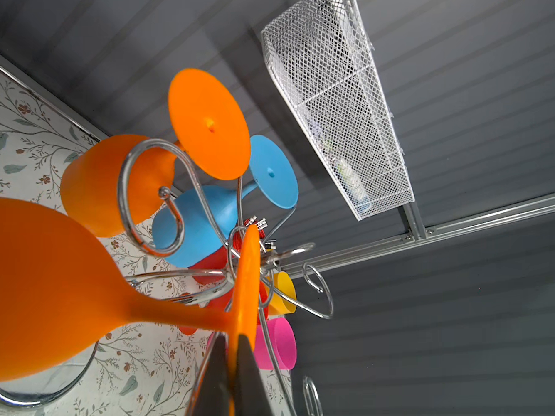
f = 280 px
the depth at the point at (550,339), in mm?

About 745 mm from the camera.

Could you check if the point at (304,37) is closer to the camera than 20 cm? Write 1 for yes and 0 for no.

0

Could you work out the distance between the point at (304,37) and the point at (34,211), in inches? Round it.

About 16 in.

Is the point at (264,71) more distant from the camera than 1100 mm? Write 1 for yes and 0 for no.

0

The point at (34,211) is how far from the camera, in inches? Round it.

Depth: 4 in.

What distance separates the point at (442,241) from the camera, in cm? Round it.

Estimated at 93 cm.

